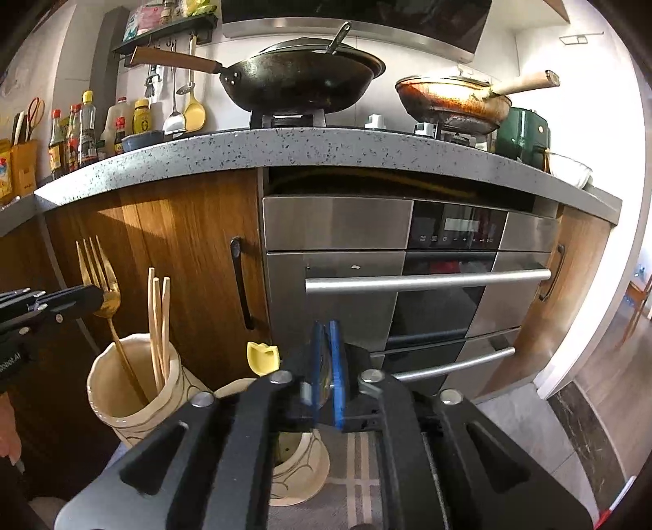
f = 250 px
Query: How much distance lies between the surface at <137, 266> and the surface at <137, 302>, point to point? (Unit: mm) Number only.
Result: 77
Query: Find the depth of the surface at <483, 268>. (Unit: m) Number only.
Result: 0.381
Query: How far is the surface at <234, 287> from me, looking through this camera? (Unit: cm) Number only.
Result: 35.1
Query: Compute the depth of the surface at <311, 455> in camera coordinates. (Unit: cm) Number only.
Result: 14.1
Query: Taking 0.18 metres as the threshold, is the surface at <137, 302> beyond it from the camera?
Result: Yes
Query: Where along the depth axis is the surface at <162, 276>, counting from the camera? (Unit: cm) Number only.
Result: 32.9
